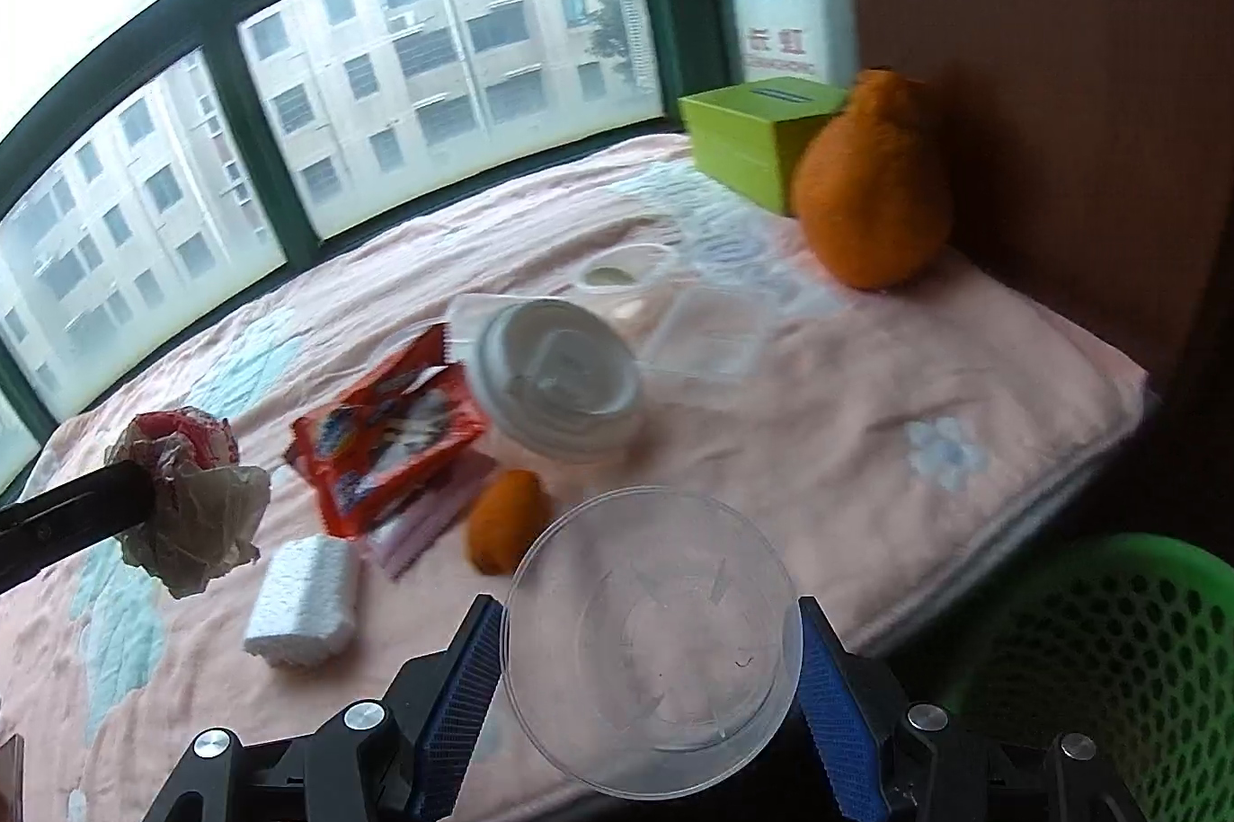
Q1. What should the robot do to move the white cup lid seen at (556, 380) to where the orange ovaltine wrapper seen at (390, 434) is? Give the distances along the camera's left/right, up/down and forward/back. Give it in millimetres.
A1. Left by 95mm / down by 22mm / forward by 26mm.

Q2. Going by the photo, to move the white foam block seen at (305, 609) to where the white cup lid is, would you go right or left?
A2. Right.

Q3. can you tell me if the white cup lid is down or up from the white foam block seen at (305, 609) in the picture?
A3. Up.

